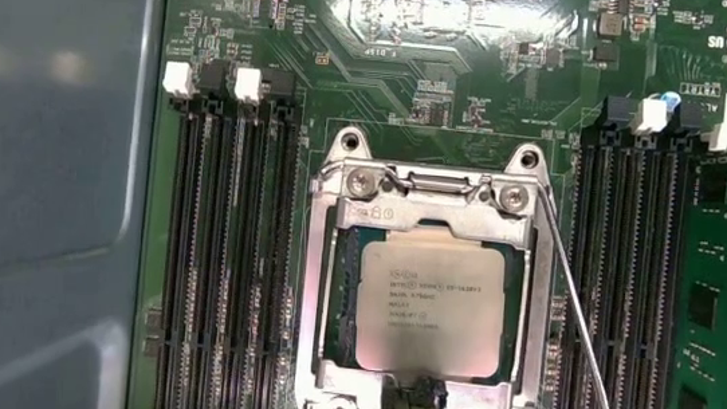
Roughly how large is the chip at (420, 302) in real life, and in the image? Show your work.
Actual size ≈ 4.4 cm
Endpoints: (358, 296), (503, 310)
Apparent size = √((503 − 358)² + (310 − 296)²) = 146 px
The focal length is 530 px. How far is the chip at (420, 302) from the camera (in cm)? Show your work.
Distance from the camera = focal length × actual size ÷ apparent size = 530 × 4.4 ÷ 146 = 16.0 cm
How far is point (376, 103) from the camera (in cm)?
16.9
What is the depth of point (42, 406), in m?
0.135
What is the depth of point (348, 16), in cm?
16.9
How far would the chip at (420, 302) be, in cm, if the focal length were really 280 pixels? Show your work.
Distance from the camera = focal length × actual size ÷ apparent size = 280 × 4.4 ÷ 146 = 8.4 cm
